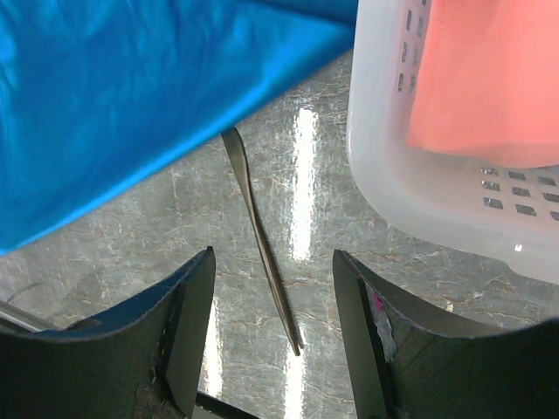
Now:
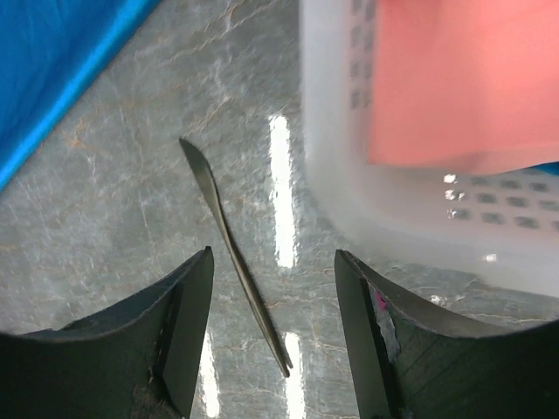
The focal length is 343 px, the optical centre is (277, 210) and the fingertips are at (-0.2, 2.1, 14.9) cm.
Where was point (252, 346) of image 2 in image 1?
[266, 323]
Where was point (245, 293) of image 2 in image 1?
[264, 270]
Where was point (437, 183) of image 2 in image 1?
[473, 174]
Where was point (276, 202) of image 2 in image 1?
[304, 185]
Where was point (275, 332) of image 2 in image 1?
[290, 311]
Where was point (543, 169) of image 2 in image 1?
out of view
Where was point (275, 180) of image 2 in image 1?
[306, 162]
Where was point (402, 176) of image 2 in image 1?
[439, 163]
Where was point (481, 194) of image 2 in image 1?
[517, 187]
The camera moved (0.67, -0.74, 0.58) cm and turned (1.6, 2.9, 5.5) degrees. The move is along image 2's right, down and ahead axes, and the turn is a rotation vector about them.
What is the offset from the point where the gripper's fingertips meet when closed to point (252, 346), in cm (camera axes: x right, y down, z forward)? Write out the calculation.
Match in image 1: (266, 323)
Lens distortion: small
Corrected for the turn = (266, 323) rotated by (-1.6, -2.9, -5.5) degrees = (260, 335)
Disparity in y = 335 − 346 = -11 px
Pixels from centre = 335 − 210 = 125 px
Depth = (focal length × move down − pixels from centre × move ahead) ÷ disparity = (343 × (-0.74) − 125 × 0.58) ÷ (-11) = (-253.82 − 72.5) ÷ (-11) = -326.32 ÷ (-11) = 29.7 cm
Right of the camera ≈ -2.2 cm
Down from the camera ≈ 11.9 cm
Offset = (right, down, depth) − fingertips = (-2.2, 11.9, 29.7) − (-0.2, 2.1, 14.9) = (-2.0, 9.8, 14.8) cm
Between the fingers? no
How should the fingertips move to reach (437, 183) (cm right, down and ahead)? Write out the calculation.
Match in image 1: (473, 174)
Lens distortion: small
Corrected for the turn = (473, 174) rotated by (-1.6, -2.9, -5.5) degrees = (446, 167)
Disparity in y = 167 − 183 = -16 px
Pixels from centre = 167 − 210 = -43 px
Depth = (focal length × move down − pixels from centre × move ahead) ÷ disparity = (343 × (-0.74) − (-43) × 0.58) ÷ (-16) = (-253.82 − (-24.94)) ÷ (-16) = -228.88 ÷ (-16) = 14.3 cm
Right of the camera = (x − centre x) × depth ÷ focal length = (437 − 277) × 14.3 ÷ 343 = 6.7 cm
Down from the camera = (y − centre y) × depth ÷ focal length = (183 − 210) × 14.3 ÷ 343 = -1.1 cm
Offset = (right, down, depth) − fingertips = (6.7, -1.1, 14.3) − (-0.2, 2.1, 14.9) = (6.9, -3.2, -0.6) cm
Between the fingers? no
